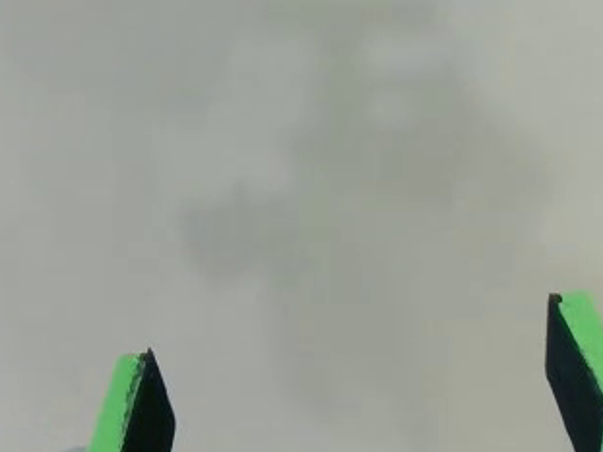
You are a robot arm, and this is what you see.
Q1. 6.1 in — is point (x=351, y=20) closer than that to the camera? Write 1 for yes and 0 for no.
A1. 0

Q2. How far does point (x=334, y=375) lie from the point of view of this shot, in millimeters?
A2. 357 mm or so.

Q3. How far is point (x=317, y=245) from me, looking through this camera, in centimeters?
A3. Looks like 33.9 cm.

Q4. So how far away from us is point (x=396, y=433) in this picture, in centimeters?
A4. Roughly 36.3 cm.

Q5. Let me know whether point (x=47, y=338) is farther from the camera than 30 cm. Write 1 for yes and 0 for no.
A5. 1

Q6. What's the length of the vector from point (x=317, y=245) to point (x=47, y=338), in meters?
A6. My estimate is 0.160 m.

